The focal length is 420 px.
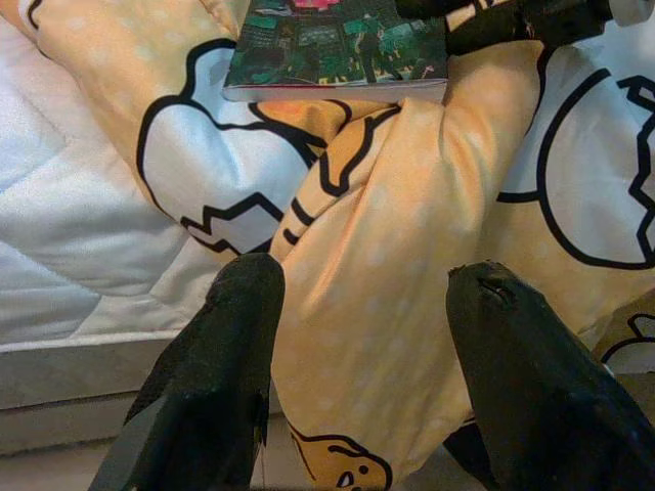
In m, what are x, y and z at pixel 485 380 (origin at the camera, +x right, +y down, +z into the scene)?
(0.031, 0.026, 0.083)

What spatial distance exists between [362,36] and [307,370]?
217mm

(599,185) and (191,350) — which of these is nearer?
(191,350)

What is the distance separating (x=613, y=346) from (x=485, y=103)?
36.1 cm

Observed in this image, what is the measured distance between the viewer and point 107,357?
14.75 inches

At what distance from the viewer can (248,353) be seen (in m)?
0.068

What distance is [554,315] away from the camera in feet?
0.245

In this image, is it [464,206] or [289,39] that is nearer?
[464,206]

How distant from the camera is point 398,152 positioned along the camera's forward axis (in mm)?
218

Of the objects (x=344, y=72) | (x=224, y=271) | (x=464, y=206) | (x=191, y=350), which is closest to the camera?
(x=191, y=350)

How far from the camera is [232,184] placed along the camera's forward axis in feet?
0.738

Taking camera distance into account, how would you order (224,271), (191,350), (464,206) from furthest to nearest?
1. (464,206)
2. (224,271)
3. (191,350)

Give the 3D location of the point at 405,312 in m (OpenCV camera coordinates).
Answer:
(0.043, 0.038, 0.243)

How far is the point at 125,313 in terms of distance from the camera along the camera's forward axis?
0.314 metres

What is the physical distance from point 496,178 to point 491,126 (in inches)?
1.13

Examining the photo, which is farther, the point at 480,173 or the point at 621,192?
the point at 621,192

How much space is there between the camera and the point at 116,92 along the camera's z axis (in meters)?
0.228

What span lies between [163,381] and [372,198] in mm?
166

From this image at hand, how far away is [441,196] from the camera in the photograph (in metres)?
0.217

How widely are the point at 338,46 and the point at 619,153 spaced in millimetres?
184

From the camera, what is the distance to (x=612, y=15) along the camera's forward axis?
187 millimetres

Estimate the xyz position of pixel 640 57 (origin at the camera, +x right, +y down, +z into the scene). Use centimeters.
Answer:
(19.1, -11.8, 25.8)
